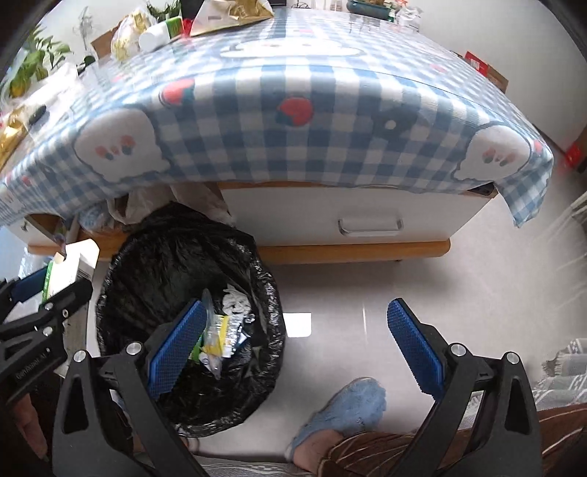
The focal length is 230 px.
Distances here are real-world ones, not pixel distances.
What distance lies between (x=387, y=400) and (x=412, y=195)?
45.8cm

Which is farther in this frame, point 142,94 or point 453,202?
point 453,202

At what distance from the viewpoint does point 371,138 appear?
145 millimetres

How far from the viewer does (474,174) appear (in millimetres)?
169

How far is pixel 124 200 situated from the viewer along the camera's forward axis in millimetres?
353

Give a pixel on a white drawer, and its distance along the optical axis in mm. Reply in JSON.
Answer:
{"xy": [367, 219], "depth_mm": 316}

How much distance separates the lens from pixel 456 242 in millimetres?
594

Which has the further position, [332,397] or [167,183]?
[332,397]

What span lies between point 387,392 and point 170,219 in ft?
1.82

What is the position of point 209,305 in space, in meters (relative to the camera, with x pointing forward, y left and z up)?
(0.436, 0.190, -0.139)

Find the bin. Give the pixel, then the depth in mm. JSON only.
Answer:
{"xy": [176, 257], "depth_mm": 333}

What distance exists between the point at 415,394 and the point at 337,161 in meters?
0.56

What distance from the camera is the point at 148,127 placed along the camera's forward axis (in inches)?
4.74

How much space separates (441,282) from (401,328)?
1.865 ft

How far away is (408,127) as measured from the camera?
132mm

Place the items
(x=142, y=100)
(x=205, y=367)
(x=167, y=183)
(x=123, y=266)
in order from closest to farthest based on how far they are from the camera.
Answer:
(x=142, y=100) < (x=167, y=183) < (x=123, y=266) < (x=205, y=367)

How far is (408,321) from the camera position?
8.7cm

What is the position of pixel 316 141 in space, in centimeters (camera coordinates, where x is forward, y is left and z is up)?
(14.8, -1.2, 6.8)

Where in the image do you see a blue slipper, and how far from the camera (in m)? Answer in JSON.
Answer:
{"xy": [349, 410], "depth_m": 0.345}

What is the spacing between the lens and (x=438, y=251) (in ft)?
1.30
